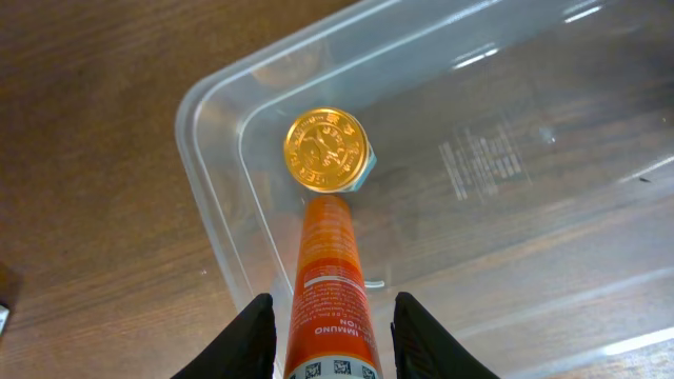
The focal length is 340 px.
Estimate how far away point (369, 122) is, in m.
0.209
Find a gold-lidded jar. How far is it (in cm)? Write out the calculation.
Location: (331, 159)
Edge pixels: (284, 150), (371, 150)
Apparent span = 371 - 284 = 87 px
Actual span ≈ 4.0 cm
Depth = focal length * actual span / apparent span = 340 * 4.0 / 87 = 15.6 cm
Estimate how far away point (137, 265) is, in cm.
23.5
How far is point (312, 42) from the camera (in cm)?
11.5
